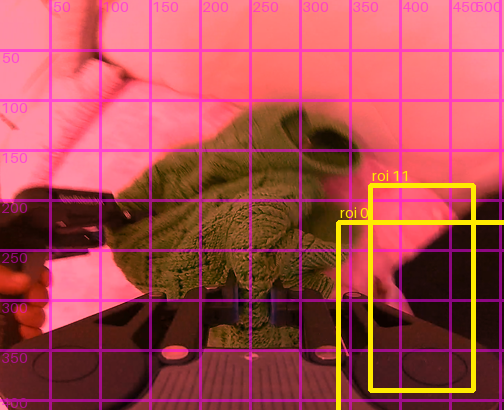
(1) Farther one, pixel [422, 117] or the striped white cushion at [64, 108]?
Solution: striped white cushion at [64, 108]
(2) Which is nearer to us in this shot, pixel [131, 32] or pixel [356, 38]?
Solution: pixel [356, 38]
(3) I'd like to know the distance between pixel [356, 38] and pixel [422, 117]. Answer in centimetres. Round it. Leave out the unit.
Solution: 10
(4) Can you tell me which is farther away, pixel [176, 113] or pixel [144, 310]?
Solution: pixel [176, 113]
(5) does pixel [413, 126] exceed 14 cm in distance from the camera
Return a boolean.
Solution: true
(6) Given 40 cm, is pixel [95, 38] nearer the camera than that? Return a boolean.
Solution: false
